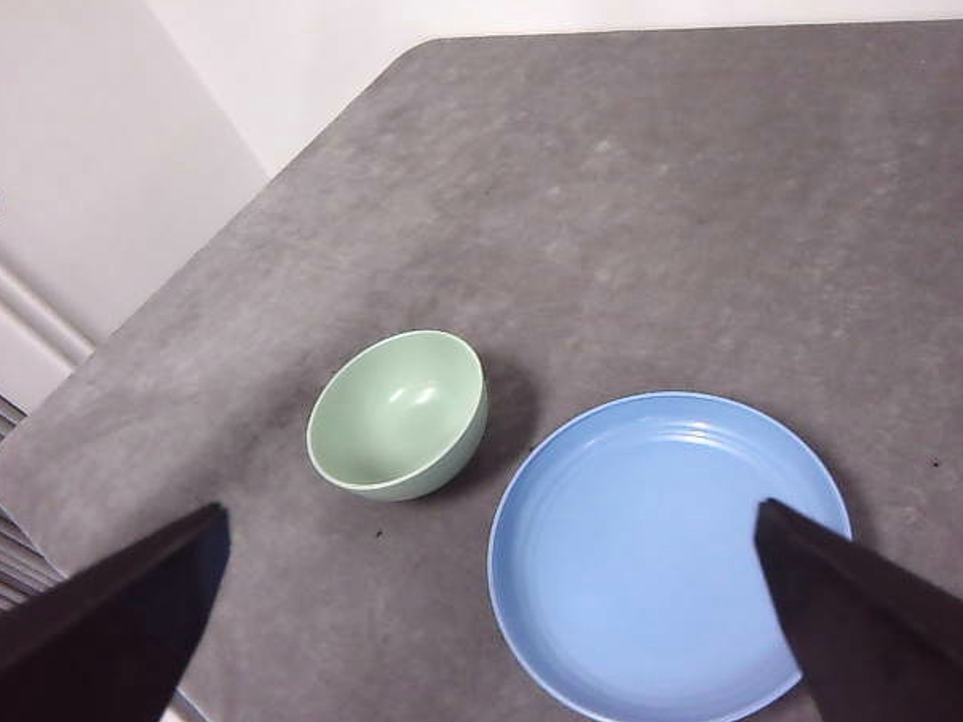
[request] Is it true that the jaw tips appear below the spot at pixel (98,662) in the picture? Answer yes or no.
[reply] no
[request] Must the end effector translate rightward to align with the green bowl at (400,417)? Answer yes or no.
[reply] no
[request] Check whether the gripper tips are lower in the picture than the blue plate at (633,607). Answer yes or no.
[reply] no
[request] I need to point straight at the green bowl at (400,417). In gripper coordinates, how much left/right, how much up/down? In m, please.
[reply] 0.071 left and 0.176 down
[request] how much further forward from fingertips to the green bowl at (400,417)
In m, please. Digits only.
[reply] 0.393
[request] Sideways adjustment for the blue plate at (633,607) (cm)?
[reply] 7.8 right
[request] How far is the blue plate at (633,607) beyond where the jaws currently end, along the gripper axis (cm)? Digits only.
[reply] 22.0
